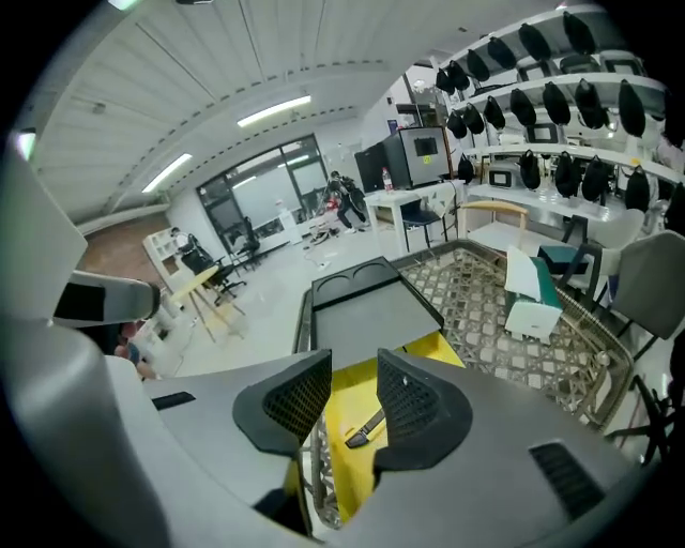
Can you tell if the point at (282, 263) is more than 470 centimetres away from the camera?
No.
